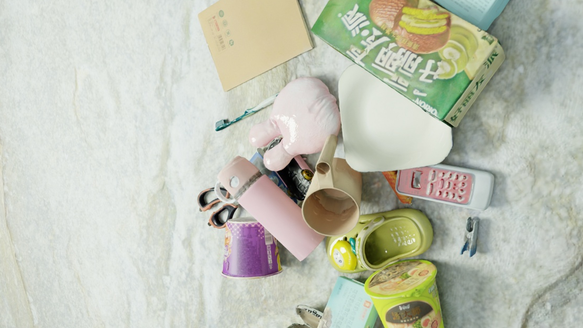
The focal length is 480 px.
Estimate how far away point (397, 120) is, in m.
0.680
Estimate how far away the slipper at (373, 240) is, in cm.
75.1
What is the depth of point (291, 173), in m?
0.805
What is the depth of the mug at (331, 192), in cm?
72.7
